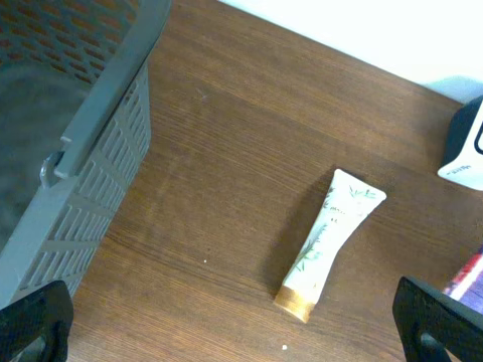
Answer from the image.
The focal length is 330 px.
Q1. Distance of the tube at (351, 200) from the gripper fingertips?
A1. ~393 millimeters

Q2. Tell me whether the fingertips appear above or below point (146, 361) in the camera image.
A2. above

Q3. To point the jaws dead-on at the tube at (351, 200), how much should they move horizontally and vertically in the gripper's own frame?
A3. 161 millimeters right, then 150 millimeters down

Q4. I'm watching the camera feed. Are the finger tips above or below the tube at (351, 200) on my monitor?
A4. below

